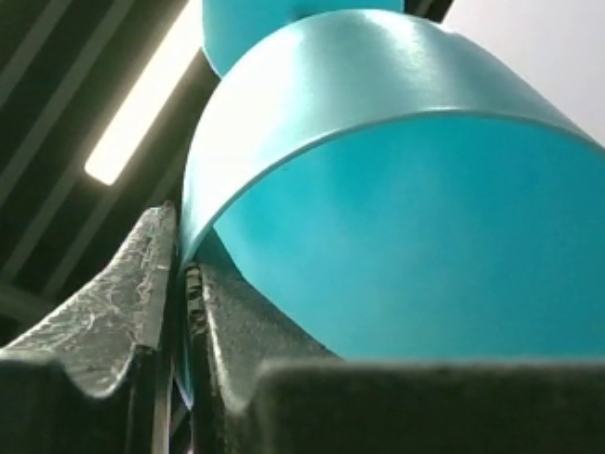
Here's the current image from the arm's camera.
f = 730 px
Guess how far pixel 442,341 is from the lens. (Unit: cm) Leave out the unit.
16.0
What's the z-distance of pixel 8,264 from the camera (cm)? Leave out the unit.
189.1
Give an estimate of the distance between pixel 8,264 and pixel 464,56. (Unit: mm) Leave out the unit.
1946
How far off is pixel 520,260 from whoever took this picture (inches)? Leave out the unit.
6.2
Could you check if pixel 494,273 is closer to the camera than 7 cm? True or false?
false
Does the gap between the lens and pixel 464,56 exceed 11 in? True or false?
false
